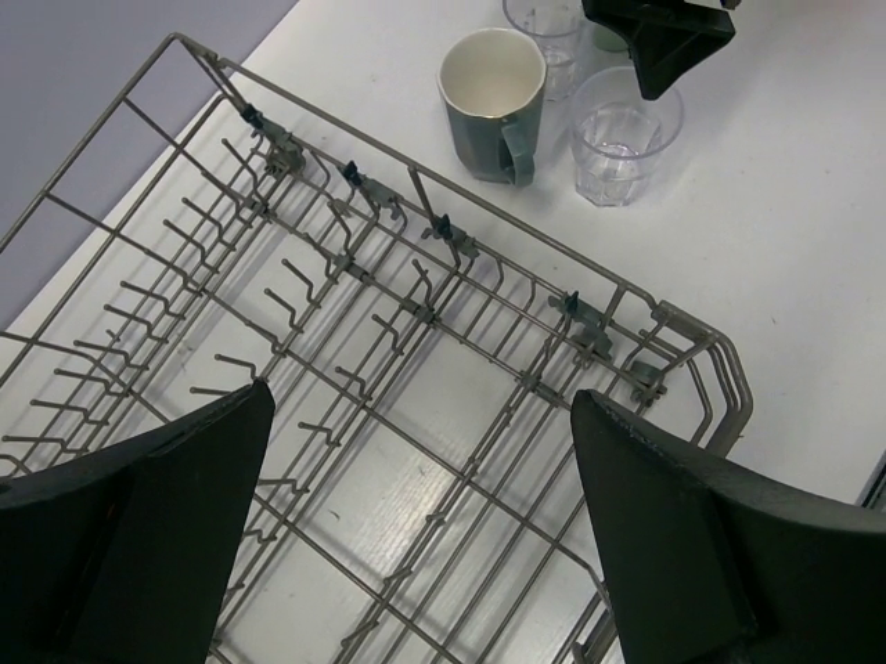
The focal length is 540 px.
The blue cup at x=490, y=79 width? Answer: 2.9 inches
Tell me the actual length of the blue cup at x=490, y=79. Answer: 4.6 inches
Find the distance between the rack at x=422, y=332 and the blue cup at x=490, y=79. Answer: 8.5 inches
